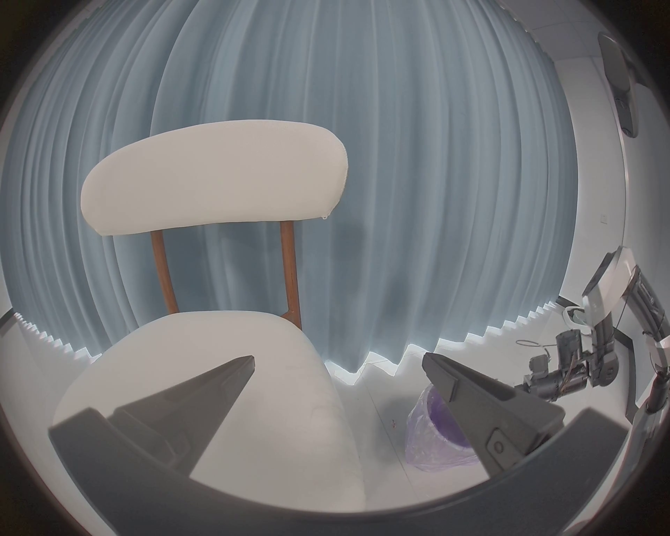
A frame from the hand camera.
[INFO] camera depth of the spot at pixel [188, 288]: 46.0 cm
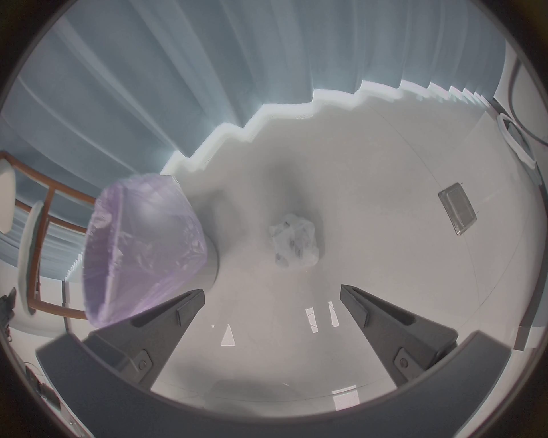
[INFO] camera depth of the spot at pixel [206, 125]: 44.0 cm
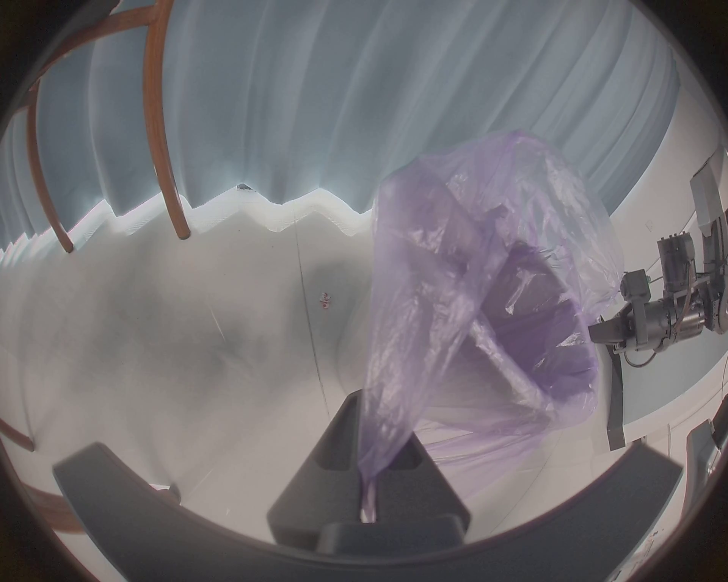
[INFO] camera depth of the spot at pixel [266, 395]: 21.9 cm
